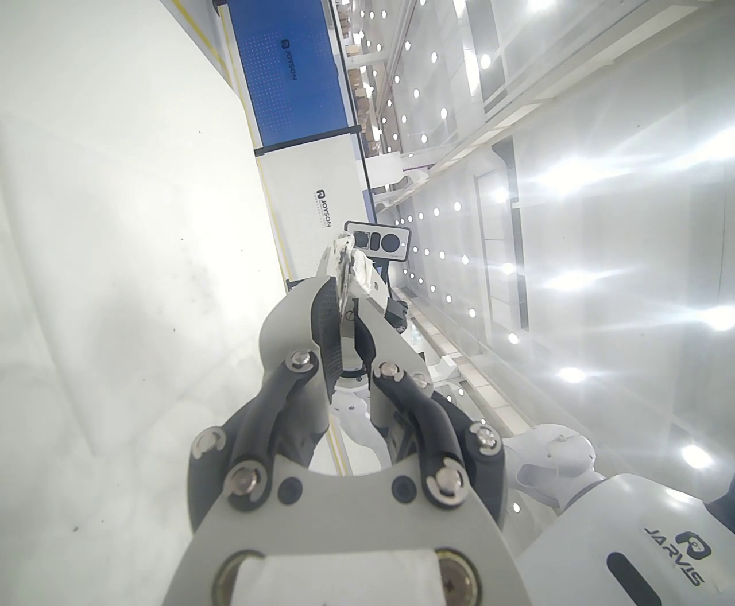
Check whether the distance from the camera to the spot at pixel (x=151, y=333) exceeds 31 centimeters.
No
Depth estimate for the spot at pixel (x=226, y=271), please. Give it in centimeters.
It's 38 centimeters away.
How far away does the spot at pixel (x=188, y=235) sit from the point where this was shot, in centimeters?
Looks like 30 centimeters.
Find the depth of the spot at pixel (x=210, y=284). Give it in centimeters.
Roughly 33 centimeters.
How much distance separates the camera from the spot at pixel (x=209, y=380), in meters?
I'd estimate 0.29 meters.
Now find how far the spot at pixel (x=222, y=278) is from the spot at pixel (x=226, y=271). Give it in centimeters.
Looks like 2 centimeters.
